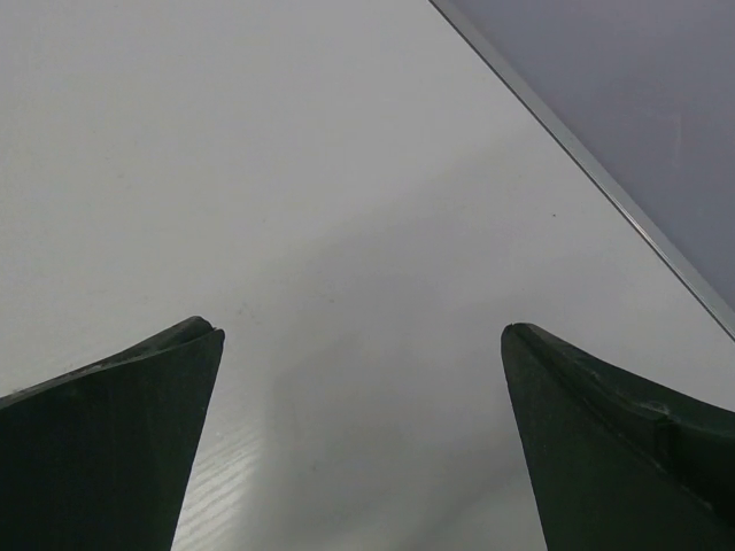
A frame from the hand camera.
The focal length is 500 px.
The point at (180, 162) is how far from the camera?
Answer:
10.2 in.
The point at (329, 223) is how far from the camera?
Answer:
9.7 in.
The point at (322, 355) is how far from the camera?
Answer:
8.7 in.
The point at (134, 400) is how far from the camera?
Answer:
3.8 in.
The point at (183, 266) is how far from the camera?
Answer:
9.2 in.
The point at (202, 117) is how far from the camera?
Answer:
10.6 in.
